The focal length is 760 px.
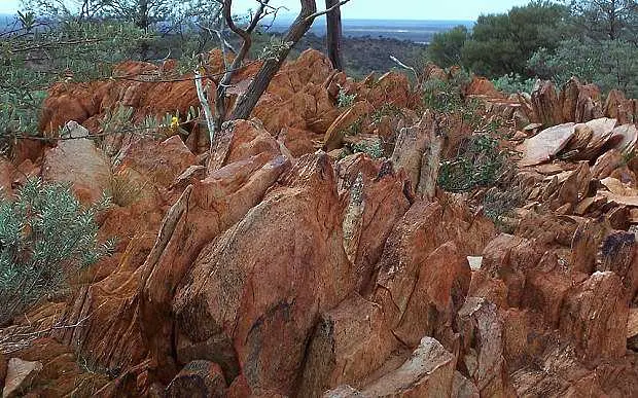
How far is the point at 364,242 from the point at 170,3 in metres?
12.5

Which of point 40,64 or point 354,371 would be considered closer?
point 354,371

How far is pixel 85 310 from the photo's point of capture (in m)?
3.63

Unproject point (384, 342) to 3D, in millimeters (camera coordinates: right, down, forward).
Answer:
(300, 662, 3492)

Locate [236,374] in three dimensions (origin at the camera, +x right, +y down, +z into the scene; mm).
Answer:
(-341, 725, 3133)

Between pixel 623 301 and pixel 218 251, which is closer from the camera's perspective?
pixel 218 251

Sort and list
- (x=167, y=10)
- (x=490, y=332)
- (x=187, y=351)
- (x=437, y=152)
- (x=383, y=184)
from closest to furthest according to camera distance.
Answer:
1. (x=187, y=351)
2. (x=490, y=332)
3. (x=383, y=184)
4. (x=437, y=152)
5. (x=167, y=10)

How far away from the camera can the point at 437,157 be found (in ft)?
19.1

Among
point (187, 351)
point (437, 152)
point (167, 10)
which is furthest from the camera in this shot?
point (167, 10)

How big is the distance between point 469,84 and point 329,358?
1090cm

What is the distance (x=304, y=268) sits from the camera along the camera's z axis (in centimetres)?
343

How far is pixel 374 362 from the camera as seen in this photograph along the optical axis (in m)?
3.39

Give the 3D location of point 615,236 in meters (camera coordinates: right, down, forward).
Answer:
(1.98, 0.25, 5.06)

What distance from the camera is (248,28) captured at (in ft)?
29.0

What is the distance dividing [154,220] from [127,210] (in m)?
0.20

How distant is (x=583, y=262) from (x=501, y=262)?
1085 millimetres

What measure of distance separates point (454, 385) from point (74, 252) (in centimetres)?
185

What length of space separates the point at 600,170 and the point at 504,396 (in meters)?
5.52

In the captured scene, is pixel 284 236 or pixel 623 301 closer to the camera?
pixel 284 236

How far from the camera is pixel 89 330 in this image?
358cm

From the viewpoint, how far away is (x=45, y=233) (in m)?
3.39

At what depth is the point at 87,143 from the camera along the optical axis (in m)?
5.59

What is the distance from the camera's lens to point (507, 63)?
970 inches
